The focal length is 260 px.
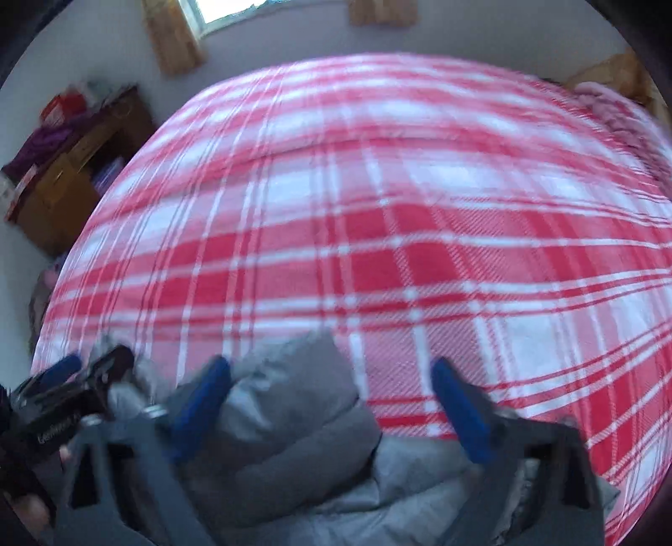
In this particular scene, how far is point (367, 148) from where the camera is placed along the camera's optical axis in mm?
244

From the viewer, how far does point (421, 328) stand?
0.471ft

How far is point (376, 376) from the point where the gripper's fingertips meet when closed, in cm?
3.0

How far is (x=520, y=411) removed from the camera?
0.342 ft

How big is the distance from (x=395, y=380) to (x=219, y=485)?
106 mm

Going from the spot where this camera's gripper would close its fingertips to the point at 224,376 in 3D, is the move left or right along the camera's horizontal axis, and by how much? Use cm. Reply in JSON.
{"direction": "left", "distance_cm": 4.4}

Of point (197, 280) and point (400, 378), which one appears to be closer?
point (400, 378)

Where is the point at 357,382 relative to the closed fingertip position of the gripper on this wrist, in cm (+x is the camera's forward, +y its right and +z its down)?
(0.8, 1.5, 1.8)

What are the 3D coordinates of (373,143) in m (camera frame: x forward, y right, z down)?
(0.248, 0.049, -0.157)

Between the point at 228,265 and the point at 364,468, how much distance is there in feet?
0.56

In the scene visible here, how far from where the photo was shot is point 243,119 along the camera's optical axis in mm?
364

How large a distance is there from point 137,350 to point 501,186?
35.9cm

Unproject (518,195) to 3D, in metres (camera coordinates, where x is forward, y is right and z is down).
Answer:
(0.186, 0.183, -0.088)

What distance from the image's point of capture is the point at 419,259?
16.5 centimetres

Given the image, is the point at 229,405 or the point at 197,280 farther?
the point at 197,280

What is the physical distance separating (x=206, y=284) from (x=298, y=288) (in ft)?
0.25

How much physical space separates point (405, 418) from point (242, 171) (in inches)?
11.15

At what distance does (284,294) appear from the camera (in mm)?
172

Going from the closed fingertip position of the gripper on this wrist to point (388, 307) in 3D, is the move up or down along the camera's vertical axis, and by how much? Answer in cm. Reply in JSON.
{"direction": "up", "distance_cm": 2.4}

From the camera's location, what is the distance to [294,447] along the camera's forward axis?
88 mm

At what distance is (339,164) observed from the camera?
9.25 inches

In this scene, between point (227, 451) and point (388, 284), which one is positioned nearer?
point (227, 451)

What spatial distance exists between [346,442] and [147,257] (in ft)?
0.82

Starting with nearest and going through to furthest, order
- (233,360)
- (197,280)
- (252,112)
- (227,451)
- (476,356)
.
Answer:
(227,451) < (476,356) < (233,360) < (197,280) < (252,112)

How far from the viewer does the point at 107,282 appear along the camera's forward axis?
0.697 ft

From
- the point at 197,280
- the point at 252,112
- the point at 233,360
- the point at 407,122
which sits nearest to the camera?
the point at 233,360

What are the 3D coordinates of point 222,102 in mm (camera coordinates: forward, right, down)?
(476, -261, -455)
